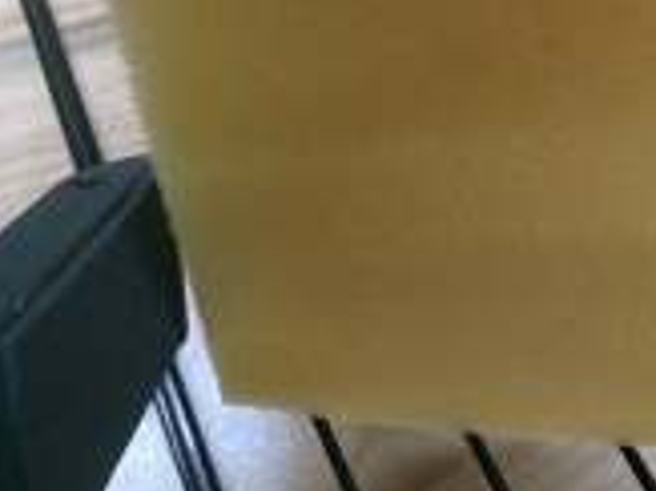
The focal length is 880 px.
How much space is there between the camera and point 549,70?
0.148 ft

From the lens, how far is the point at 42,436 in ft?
0.244

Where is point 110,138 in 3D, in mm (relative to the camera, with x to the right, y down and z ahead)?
(-43, -22, 181)

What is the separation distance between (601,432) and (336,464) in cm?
6.7

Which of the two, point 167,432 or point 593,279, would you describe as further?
point 167,432

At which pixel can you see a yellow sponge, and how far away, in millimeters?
[625,18], 41 millimeters

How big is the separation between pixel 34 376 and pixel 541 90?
0.047 metres

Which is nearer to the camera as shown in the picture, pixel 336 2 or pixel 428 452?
pixel 336 2

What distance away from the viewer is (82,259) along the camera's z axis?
0.079 meters

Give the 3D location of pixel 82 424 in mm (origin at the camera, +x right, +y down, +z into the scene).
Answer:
(-21, 15, 81)

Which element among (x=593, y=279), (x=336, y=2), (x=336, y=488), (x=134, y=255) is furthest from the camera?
(x=336, y=488)

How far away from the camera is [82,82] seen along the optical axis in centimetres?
18.7

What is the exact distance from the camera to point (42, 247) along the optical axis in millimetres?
80

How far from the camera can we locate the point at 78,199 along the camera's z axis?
0.293 feet

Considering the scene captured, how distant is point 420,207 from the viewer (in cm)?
5.9

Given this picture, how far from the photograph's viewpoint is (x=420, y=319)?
2.89 inches
